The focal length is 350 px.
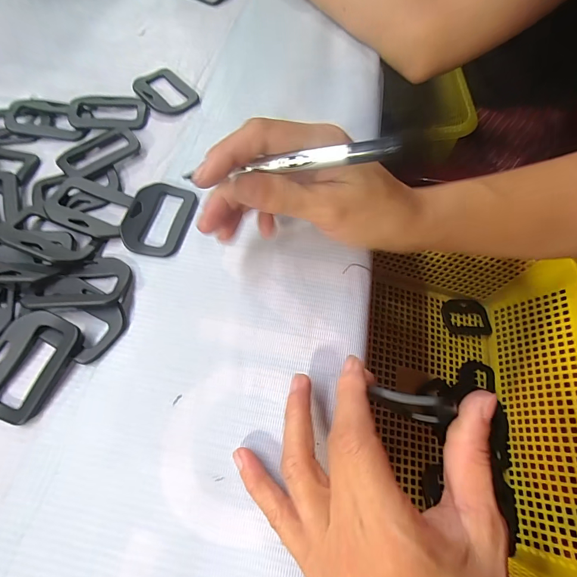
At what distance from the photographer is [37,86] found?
317 mm

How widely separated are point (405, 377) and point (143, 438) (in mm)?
263

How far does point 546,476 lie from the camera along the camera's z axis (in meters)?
0.31

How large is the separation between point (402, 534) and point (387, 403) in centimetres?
22.6

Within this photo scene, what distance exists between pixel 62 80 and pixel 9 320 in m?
0.24

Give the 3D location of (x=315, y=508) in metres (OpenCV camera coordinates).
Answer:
(0.011, 0.095, 0.151)

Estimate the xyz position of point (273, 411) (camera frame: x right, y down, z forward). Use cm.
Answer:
(-0.8, 7.0, 20.0)

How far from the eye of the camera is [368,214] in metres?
0.19

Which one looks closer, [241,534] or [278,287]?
[241,534]

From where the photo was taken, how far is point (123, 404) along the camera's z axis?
0.654 feet

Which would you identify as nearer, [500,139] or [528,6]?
[528,6]

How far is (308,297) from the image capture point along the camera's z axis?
0.23m

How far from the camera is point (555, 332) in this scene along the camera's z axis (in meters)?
0.34

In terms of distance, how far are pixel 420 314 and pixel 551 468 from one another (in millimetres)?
176

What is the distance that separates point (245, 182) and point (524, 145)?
0.60 metres

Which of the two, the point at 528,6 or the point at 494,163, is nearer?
the point at 528,6

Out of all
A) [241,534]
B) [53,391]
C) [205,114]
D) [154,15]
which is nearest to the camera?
[241,534]

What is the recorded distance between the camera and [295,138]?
0.18 m

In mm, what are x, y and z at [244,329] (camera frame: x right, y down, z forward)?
(-28, 26, 221)

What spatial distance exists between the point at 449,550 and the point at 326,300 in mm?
139

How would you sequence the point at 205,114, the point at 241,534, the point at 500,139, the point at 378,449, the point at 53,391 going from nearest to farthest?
the point at 378,449 → the point at 241,534 → the point at 53,391 → the point at 205,114 → the point at 500,139

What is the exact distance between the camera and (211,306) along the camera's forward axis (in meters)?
0.23

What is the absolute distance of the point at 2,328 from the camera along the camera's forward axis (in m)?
0.20
